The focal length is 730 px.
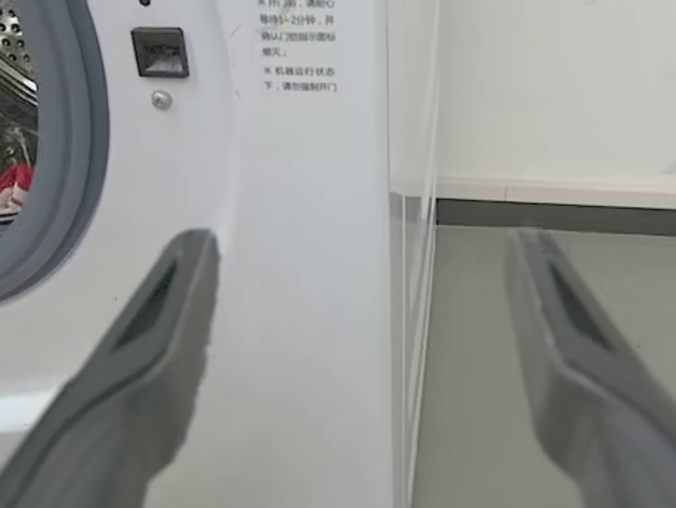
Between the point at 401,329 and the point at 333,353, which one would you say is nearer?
the point at 333,353

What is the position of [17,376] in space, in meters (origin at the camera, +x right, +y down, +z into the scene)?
(-0.202, 0.076, 0.465)

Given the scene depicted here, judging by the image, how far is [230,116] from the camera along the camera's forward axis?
308 millimetres

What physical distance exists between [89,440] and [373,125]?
23.2 cm

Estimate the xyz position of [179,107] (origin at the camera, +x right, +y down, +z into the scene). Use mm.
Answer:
(-71, -66, 325)

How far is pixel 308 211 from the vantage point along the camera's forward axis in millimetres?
324

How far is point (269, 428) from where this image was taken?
1.379ft

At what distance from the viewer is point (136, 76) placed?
1.052 feet

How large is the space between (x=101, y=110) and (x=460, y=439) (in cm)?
53.1

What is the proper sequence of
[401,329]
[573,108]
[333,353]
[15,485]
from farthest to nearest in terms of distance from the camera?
[573,108]
[401,329]
[333,353]
[15,485]

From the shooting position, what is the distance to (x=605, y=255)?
0.955 meters

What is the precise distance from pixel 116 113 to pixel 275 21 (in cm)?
10.3

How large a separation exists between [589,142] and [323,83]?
722 millimetres

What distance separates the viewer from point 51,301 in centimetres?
42.0

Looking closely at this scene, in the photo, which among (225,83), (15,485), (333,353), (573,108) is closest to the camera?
(15,485)

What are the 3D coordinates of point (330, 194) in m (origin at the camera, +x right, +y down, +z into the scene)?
(-0.004, -0.026, 0.316)

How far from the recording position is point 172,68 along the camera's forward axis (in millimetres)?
314

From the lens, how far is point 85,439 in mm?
77

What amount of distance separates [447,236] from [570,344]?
0.928 metres

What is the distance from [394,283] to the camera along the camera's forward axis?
0.355 meters

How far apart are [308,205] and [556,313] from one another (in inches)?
9.21

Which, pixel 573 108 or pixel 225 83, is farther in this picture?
pixel 573 108
